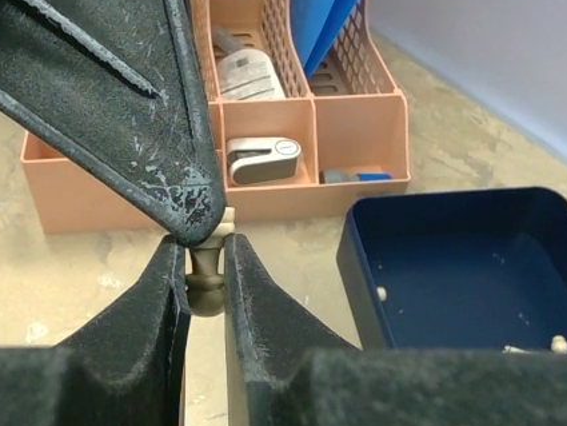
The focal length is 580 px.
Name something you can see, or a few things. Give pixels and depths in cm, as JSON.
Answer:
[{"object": "blue tray", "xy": [490, 270], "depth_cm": 51.4}]

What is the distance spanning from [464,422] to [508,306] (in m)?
0.493

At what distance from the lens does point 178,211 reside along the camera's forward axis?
0.131 meters

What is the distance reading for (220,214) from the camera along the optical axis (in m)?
0.134

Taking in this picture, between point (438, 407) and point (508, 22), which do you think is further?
point (508, 22)

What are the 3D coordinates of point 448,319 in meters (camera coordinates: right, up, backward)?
(0.128, -0.083, -0.478)

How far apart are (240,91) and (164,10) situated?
0.492 m

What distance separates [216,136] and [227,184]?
4.3 centimetres

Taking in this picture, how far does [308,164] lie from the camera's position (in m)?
0.523

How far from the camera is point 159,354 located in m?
0.074

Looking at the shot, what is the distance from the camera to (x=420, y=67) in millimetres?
717

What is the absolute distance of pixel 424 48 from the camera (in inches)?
29.12

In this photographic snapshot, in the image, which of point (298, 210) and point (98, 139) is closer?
point (98, 139)

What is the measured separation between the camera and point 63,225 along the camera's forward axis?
0.488 meters

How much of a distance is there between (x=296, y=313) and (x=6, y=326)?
0.406 metres

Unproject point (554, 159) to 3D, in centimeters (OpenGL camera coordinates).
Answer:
(27.3, 5.5, -62.3)

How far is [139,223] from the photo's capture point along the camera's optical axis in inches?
19.76

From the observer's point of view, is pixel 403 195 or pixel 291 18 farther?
pixel 291 18
